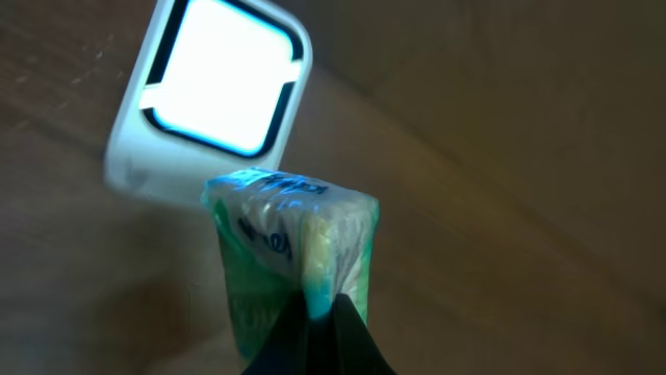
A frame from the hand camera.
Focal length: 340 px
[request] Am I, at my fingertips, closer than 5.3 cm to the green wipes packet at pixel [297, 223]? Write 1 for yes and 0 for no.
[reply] 1
